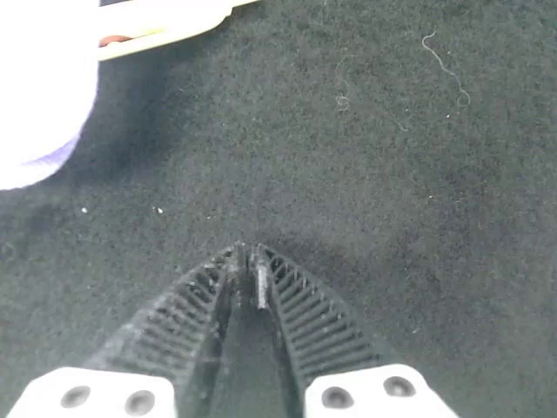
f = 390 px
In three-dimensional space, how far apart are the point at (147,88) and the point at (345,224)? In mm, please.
~87 mm
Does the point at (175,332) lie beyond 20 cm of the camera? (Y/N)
N
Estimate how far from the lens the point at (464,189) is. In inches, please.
~6.2 in
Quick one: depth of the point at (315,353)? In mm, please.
~89 mm
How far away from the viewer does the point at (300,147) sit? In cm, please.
~14.9 cm
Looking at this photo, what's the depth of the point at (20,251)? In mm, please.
~133 mm
